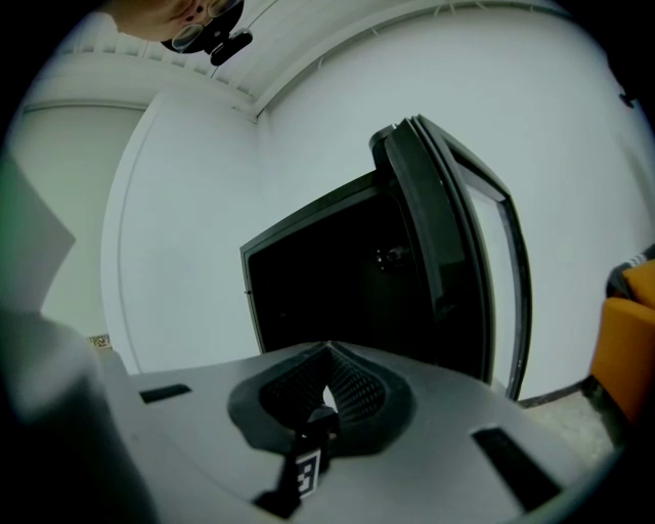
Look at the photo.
Which of point (423, 201) and point (228, 326) is the camera farther from? Return JSON.
=> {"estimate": "point (228, 326)"}
Which is closer to the camera if you compare point (311, 138) and the fridge door at (450, 235)? Return JSON.
=> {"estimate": "fridge door at (450, 235)"}
Which one is closer up, point (324, 207) or point (244, 315)? Return JSON.
=> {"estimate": "point (324, 207)"}
Which sits further from the lens, point (195, 333) or point (459, 219)? Return JSON.
=> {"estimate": "point (195, 333)"}
Can you estimate how far the fridge door at (450, 235) is from point (324, 207)? In m, please. Return JSON.
=> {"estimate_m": 0.139}
how far point (244, 315) from point (311, 138)
In m, please. Return JSON.
=> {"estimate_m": 1.028}
In three-dimensional space, how far apart are point (423, 201) and point (195, 333)? In m, please. Return JSON.
=> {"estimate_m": 0.863}
Estimate the true distance between point (459, 219) and point (228, 326). In m, please. Return JSON.
=> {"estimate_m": 0.880}
